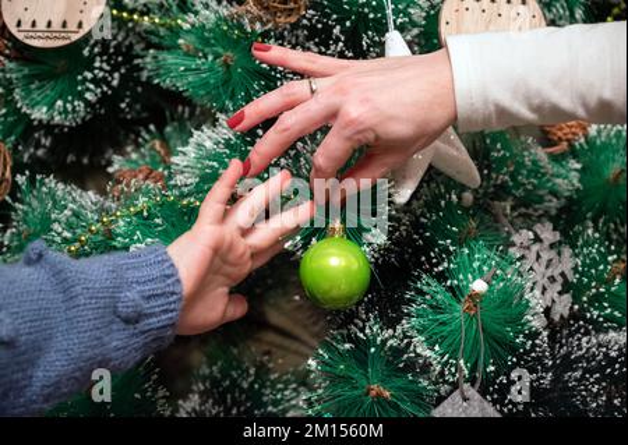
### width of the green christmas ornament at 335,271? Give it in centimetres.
approx. 5.1 cm

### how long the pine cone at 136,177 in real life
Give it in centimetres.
approx. 4.6 cm

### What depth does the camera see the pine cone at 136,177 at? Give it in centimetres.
approx. 91.2 cm

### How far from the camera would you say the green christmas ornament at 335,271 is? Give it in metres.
approx. 0.761 m

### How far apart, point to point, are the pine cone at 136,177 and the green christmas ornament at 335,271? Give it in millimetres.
approx. 239 mm

